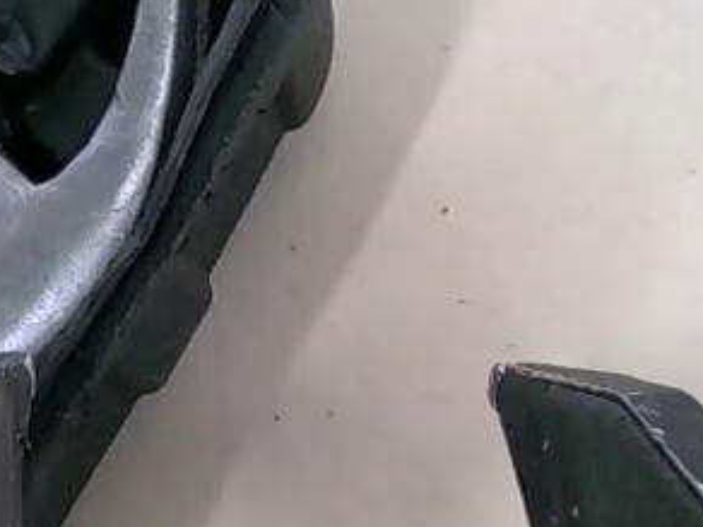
How much is the distance from point <619, 188> to point <581, 1>? Roughly is fine. Reply in plain English. -> The 3D distance between point <619, 188> and point <581, 1> comes to 1 inch.
How much is the distance from point <689, 212> to point <321, 184>? Roughly is fine. Reply in plain English. -> The 3D distance between point <689, 212> and point <321, 184> comes to 2 inches.
How much is the distance from point <278, 306> to point <309, 482>? Roughly is fine. Reply in plain English. -> The 3D distance between point <278, 306> and point <309, 482> comes to 1 inch.
Find the distance between point <309, 482> and the camera. Roughly is fine. Reply in plain English. -> The depth of point <309, 482> is 5 inches.
How far does the camera sit from point <619, 188>? Roughly is fine. Reply in plain English. -> Along the camera's viewing axis, point <619, 188> is 5 inches out.
I want to know how far point <316, 83> is from the camera. Roughly is fine. Reply in plain English. -> The camera is separated from point <316, 83> by 5 inches.
Estimate the distance between the camera and point <689, 212>. Roughly is fine. Reply in plain English. -> In this image, the depth of point <689, 212> is roughly 5 inches.
Give me the range from the camera to point <321, 184>. Roughly is fine. Reply in plain English. -> Along the camera's viewing axis, point <321, 184> is 6 inches out.
